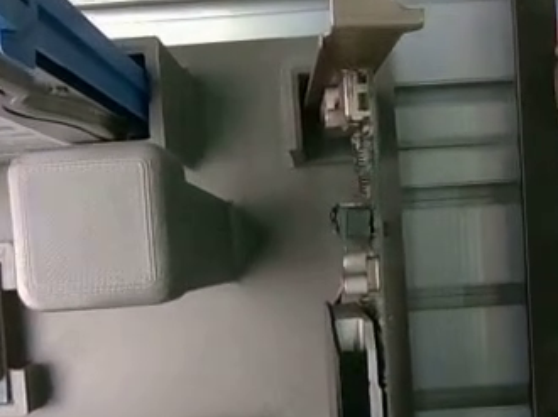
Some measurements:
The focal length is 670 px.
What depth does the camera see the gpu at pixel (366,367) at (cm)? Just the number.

17.6

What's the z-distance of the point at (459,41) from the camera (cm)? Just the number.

25.9

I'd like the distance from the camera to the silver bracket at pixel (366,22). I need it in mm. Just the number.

137

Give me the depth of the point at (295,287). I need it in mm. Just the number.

254

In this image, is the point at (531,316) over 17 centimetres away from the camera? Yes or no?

Yes.

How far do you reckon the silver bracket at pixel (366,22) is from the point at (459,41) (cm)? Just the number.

13.5

